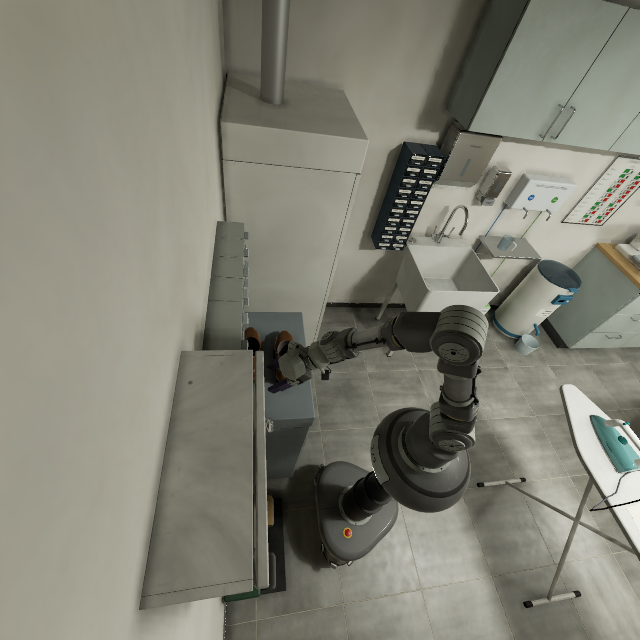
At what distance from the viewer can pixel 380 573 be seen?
1.828 meters

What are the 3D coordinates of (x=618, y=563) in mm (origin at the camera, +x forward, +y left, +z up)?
(2066, -1918, -1564)

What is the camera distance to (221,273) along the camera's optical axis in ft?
3.386

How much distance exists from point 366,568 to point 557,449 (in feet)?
5.814

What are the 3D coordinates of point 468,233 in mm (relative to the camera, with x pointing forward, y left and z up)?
(2582, -1192, 694)

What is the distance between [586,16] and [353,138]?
1107mm

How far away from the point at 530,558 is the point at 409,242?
2.211 m

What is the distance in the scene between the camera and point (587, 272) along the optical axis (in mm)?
2931

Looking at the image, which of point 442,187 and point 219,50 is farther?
point 442,187

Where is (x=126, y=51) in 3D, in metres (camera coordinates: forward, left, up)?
(0.335, 0.201, 0.279)

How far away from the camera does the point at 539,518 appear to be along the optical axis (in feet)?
7.088

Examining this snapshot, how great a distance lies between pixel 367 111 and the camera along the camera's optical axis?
70.64 inches

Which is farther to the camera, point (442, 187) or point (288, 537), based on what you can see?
point (442, 187)

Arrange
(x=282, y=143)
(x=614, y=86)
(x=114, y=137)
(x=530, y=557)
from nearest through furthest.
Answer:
(x=114, y=137) → (x=282, y=143) → (x=614, y=86) → (x=530, y=557)

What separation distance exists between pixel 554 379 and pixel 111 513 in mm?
3563

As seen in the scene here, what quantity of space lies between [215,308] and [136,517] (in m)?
0.634

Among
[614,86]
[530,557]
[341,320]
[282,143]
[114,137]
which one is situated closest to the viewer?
[114,137]

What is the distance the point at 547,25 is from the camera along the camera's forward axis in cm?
133.8

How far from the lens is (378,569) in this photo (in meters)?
1.839

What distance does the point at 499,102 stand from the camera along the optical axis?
60.93 inches

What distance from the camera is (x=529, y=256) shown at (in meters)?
2.525

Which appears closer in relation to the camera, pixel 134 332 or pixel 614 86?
pixel 134 332

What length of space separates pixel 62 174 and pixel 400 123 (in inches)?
80.66
